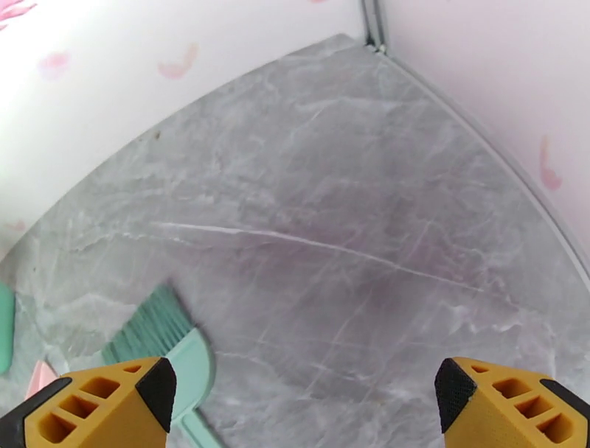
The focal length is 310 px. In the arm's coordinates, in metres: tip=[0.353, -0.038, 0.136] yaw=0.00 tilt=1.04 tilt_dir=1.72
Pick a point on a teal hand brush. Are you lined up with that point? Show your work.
Teal hand brush: pixel (158, 330)
Going straight down, the gripper lands at: (353, 384)
Gap right in the image: about -0.178 m
Gap up in the image: about 0.044 m
Image right, in the arm's axes = (cos(yaw), sin(yaw)) = (cos(0.00), sin(0.00)) = (1.000, 0.000)
Image up, in the arm's axes = (-sin(yaw), cos(yaw)) = (0.000, 1.000)
Move = gap right * image right + gap up * image up = -0.178 * (1.000, 0.000) + 0.044 * (0.000, 1.000) = (-0.178, 0.044) m
Goal = tip + move = (0.353, -0.038) + (-0.178, 0.044) = (0.175, 0.006) m
Distance to move = sqrt((-0.178)^2 + 0.044^2) = 0.183 m
Lined up (within 0.02 m)? 0.183 >= 0.02, so no
